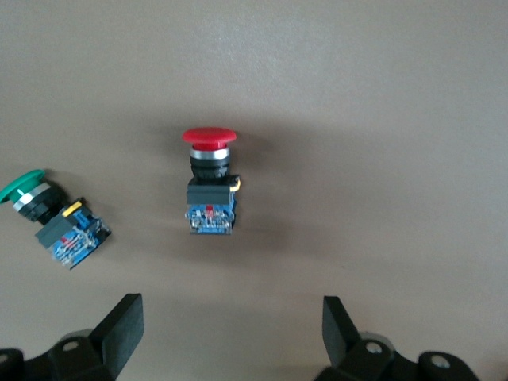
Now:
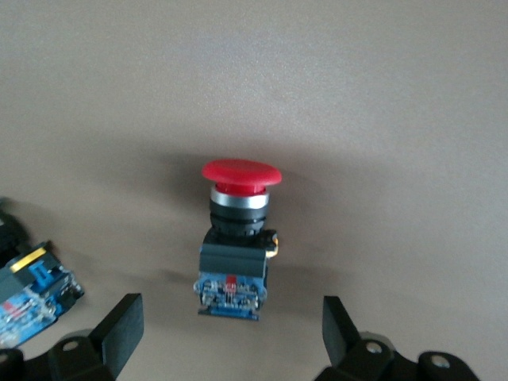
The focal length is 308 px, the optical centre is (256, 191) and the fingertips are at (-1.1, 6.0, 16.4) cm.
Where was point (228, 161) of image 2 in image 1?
[200, 128]
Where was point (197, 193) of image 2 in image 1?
[181, 152]
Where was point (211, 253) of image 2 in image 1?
[194, 191]
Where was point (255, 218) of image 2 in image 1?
[221, 165]
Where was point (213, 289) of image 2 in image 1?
[198, 215]
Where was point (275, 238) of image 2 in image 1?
[237, 179]
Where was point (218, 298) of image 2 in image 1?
[202, 222]
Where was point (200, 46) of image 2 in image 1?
[172, 48]
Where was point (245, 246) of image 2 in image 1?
[216, 184]
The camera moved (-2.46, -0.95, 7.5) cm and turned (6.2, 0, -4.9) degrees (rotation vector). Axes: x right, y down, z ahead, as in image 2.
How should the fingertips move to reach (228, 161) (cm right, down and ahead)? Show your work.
Same point in image 1: (200, 128)
Lens distortion: small
Corrected for the turn = (200, 128) rotated by (-6.2, 0, 4.9) degrees = (205, 158)
Disparity in x = 205 - 228 = -23 px
Pixels from centre = 205 - 256 = -51 px
Depth = (focal length * move right - pixels from centre * move ahead) / disparity = (308 * (-2.46) - (-51) * 7.5) / (-23) = (-757.68 - (-382.5)) / (-23) = -375.18 / (-23) = 16.3 cm
Right of the camera = (x - centre x) * depth / focal length = (228 - 256) * 16.3 / 308 = -1.5 cm
Down from the camera = (y - centre y) * depth / focal length = (161 - 191) * 16.3 / 308 = -1.6 cm
Offset = (right, down, depth) - fingertips = (-1.5, -1.6, 16.3) - (-1.1, 6.0, 16.4) = (-0.4, -7.6, -0.1) cm
Between the fingers? no
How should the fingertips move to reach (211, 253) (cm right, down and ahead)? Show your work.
Same point in image 1: (194, 191)
Lens distortion: small
Corrected for the turn = (194, 191) rotated by (-6.2, 0, 4.9) degrees = (192, 219)
Disparity in y = 219 - 253 = -34 px
Pixels from centre = 219 - 191 = 28 px
Depth = (focal length * move down - pixels from centre * move ahead) / disparity = (308 * (-0.95) - 28 * 7.5) / (-34) = (-292.6 - 210) / (-34) = -502.6 / (-34) = 14.8 cm
Right of the camera = (x - centre x) * depth / focal length = (211 - 256) * 14.8 / 308 = -2.2 cm
Down from the camera = (y - centre y) * depth / focal length = (253 - 191) * 14.8 / 308 = 3.0 cm
Offset = (right, down, depth) - fingertips = (-2.2, 3.0, 14.8) - (-1.1, 6.0, 16.4) = (-1.1, -3.0, -1.6) cm
Between the fingers? no
